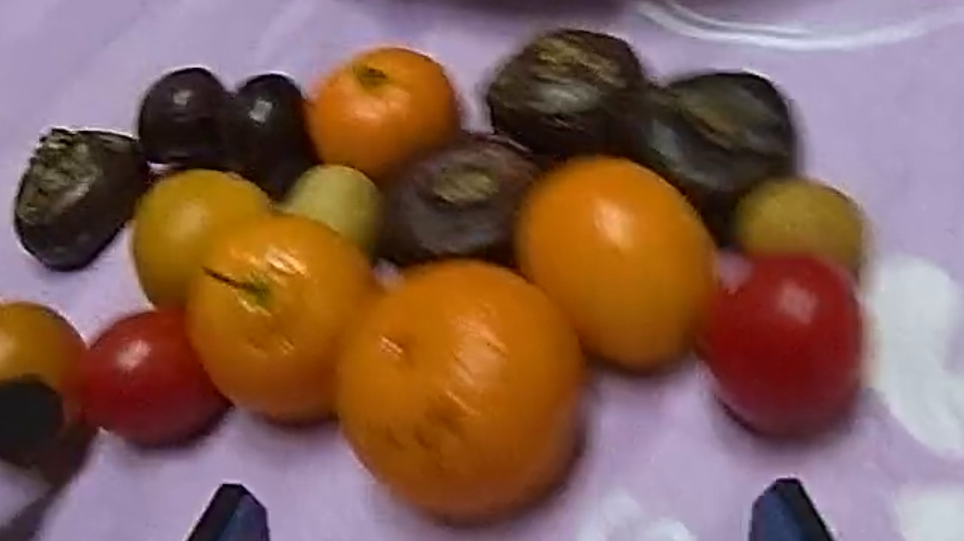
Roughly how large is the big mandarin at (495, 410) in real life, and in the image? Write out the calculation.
Actual size ≈ 4.5 cm
Endpoints: (352, 323), (574, 459)
Size in pixels = √((574 - 352)² + (459 - 323)²) = 260 px
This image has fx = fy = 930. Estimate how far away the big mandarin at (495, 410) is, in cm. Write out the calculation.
Depth = focal length × actual size / size in pixels = 930 × 4.5 / 260 = 16.1 cm
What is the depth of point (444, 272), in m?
0.162
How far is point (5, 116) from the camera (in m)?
0.318
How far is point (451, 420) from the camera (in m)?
0.147
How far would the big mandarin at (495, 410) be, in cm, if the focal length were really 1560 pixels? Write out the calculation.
Depth = focal length × actual size / size in pixels = 1560 × 4.5 / 260 = 27.0 cm
